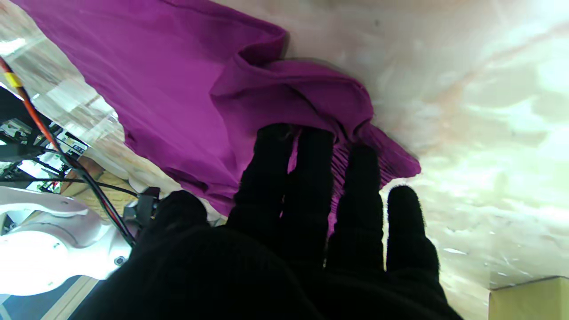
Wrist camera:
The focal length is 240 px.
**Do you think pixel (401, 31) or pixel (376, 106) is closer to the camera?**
Pixel (401, 31).

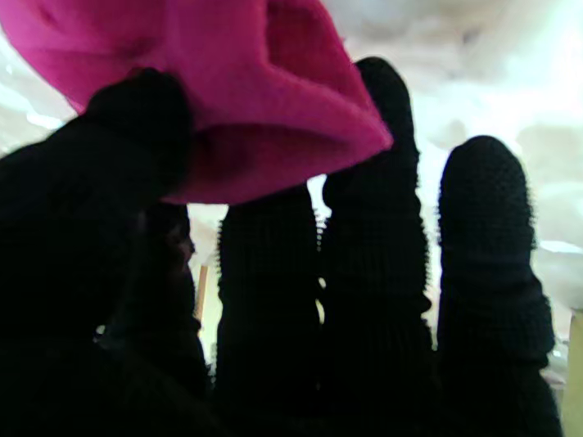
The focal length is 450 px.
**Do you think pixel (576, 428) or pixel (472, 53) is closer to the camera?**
Pixel (472, 53).

